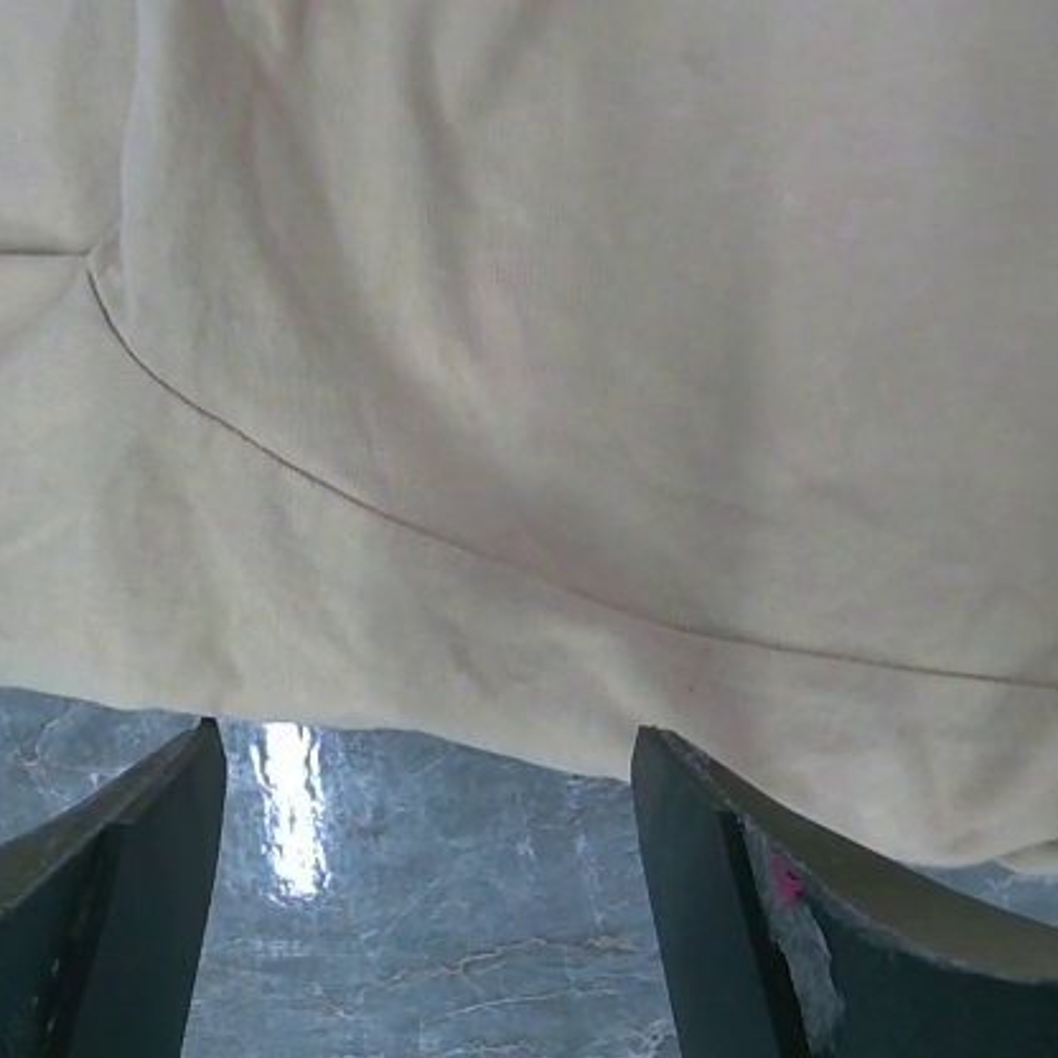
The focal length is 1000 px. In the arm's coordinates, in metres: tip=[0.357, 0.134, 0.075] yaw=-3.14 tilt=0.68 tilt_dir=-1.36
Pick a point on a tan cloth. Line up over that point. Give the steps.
Tan cloth: at (527, 380)
Where the gripper would land: (467, 674)
Error right in the picture ≈ 0.010 m
Error up in the picture ≈ 0.056 m
Picture right, in the arm's axes = (cos(yaw), sin(yaw)) = (cos(-3.14), sin(-3.14)) = (-1.000, -0.002)
Picture up, in the arm's axes = (-sin(yaw), cos(yaw)) = (0.002, -1.000)
Move = error right * picture right + error up * picture up = 0.010 * (-1.000, -0.002) + 0.056 * (0.002, -1.000) = (-0.010, -0.056) m
New position = tip + move = (0.357, 0.134) + (-0.010, -0.056) = (0.347, 0.078) m
Distance to move = sqrt((-0.010)^2 + (-0.056)^2) = 0.057 m
Lined up to begin with (within 0.02 m)? 0.057 >= 0.02, so no
